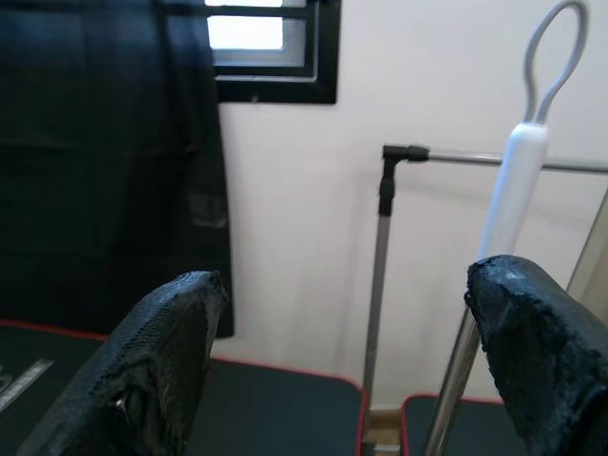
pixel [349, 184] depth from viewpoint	73.7 cm
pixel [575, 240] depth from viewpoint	80.5 cm
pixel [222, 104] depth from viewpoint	65.6 cm
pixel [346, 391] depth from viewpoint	56.7 cm
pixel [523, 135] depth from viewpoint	24.0 cm
